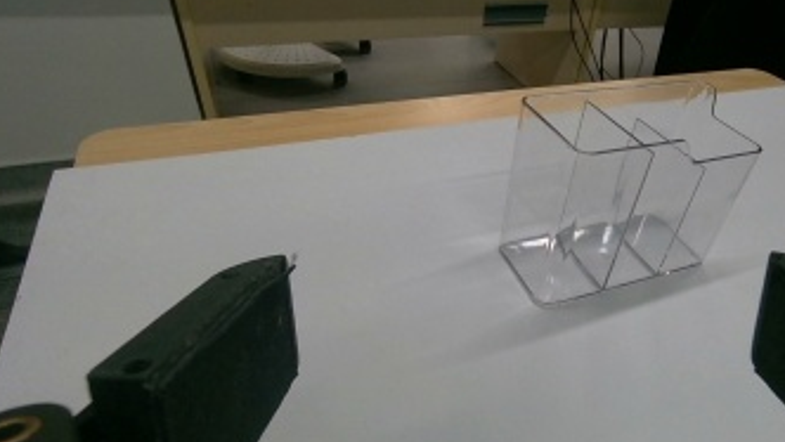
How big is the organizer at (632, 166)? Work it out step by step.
Physical size ≈ 13.3 cm
Opposite edges: (507, 202), (742, 180)
Size in the image = √((742 − 507)² + (202 − 180)²) = 236 px
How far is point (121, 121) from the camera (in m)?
1.229
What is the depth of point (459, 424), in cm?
23.1
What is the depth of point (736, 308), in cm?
30.7
